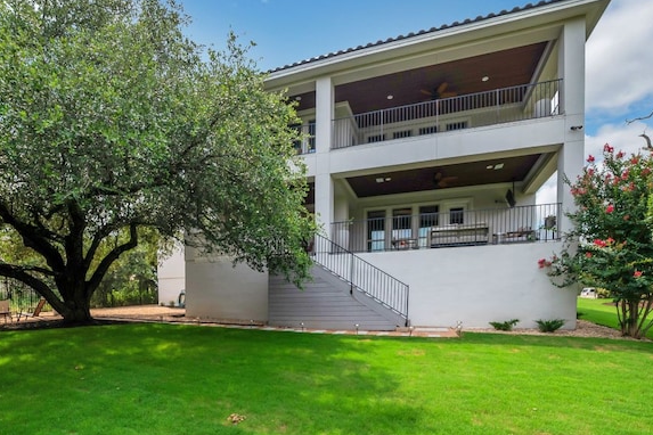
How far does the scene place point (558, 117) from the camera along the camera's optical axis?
33.9 ft

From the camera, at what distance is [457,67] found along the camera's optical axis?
12147 mm

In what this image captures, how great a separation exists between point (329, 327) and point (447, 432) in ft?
21.7

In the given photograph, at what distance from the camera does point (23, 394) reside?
4.60m

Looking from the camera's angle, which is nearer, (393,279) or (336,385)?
(336,385)

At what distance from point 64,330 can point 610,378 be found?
1121 cm

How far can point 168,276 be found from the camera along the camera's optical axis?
1974 centimetres

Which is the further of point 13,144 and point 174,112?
point 174,112

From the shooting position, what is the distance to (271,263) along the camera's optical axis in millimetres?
9151

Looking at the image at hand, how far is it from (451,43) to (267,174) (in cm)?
802

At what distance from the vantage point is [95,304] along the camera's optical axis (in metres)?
18.6

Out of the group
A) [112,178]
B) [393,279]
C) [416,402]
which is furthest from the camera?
[393,279]

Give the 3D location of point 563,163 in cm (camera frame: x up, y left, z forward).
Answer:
(151, -659, 1019)

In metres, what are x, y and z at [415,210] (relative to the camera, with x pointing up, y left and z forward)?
(0.33, -3.91, 15.93)

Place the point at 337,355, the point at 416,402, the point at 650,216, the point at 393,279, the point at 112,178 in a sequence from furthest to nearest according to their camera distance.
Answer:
the point at 393,279, the point at 650,216, the point at 337,355, the point at 112,178, the point at 416,402

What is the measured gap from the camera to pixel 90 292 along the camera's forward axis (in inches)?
408

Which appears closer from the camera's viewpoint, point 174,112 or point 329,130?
point 174,112

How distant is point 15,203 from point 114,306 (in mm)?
13533

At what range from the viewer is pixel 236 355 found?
6.63m

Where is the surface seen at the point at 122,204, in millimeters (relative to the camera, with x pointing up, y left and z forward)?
(273, 4268, 7248)

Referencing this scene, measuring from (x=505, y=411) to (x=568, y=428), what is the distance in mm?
616

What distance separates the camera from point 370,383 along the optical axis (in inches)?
210

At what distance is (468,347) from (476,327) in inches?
120
